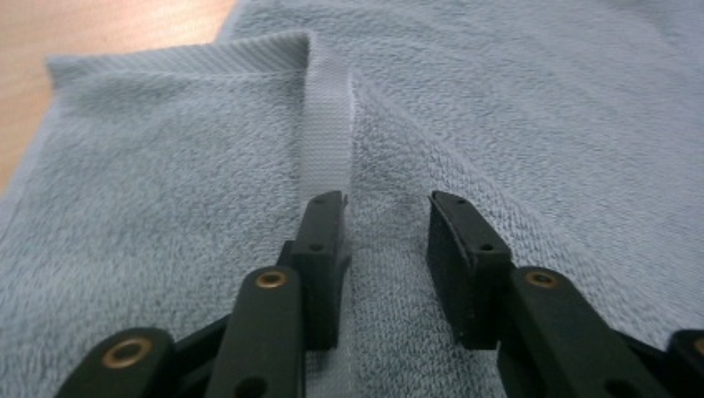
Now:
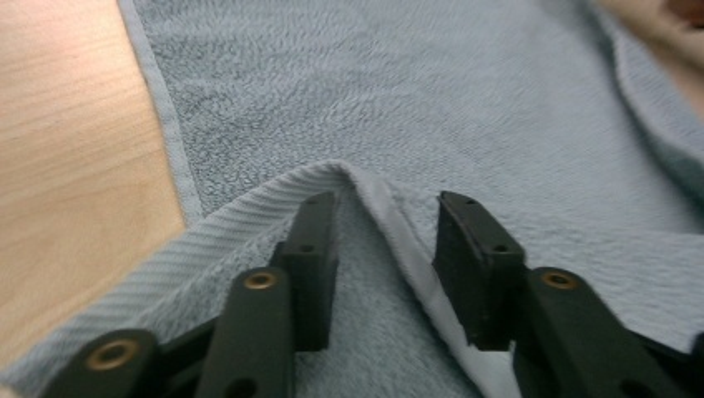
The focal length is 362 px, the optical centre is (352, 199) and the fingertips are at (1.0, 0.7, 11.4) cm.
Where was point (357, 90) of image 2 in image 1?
[414, 38]
